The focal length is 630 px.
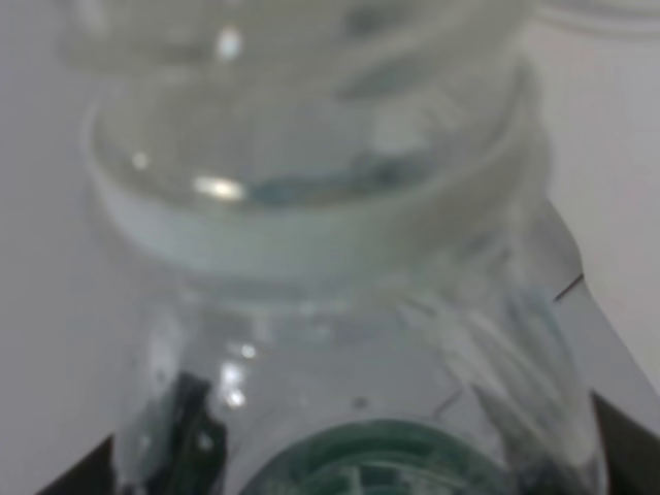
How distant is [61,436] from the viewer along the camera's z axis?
0.28 m

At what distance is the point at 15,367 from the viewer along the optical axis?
27.6 cm

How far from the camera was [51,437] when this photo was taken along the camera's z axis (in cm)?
27.7

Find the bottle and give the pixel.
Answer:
[340, 341]

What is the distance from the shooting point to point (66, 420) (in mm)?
276

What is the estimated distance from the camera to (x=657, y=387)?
383 mm
